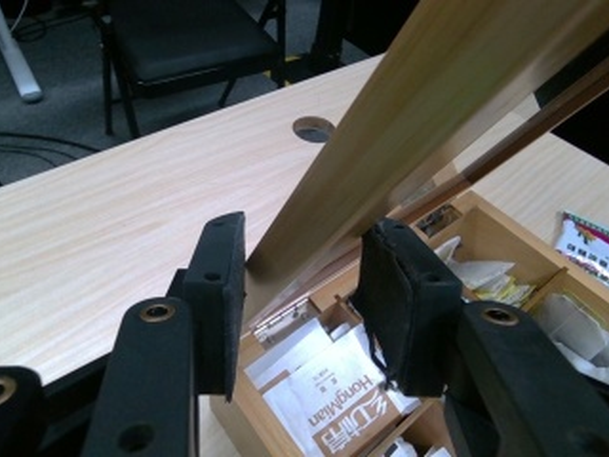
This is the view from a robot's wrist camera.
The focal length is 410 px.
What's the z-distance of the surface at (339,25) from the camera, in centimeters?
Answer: 151.7 centimeters
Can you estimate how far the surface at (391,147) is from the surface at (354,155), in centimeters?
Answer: 0.6 centimeters
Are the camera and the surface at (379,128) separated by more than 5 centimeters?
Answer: yes
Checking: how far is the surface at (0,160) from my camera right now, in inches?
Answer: 46.8 inches
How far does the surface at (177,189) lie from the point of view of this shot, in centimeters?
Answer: 37.5 centimeters
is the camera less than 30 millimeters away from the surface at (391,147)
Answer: no
